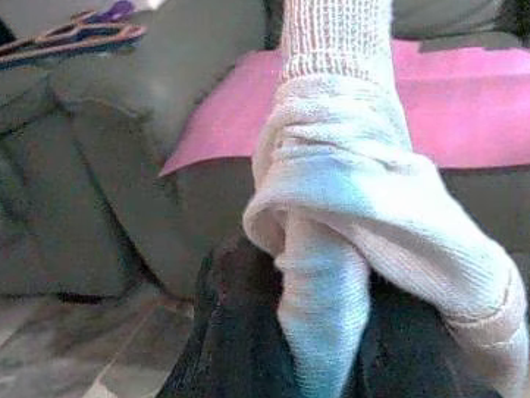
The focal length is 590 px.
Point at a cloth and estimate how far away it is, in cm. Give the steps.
Position in the image: (348, 204)
Opposite edges: (282, 275), (490, 241)
Apparent size = sqrt((490 - 282)^2 + (275 - 241)^2) = 211 px
Physical size ≈ 2.6 cm
Depth = focal length * physical size / apparent size = 590 * 2.6 / 211 = 7.3 cm
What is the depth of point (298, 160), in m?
0.074
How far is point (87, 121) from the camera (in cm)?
99.1
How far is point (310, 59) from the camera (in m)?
0.082
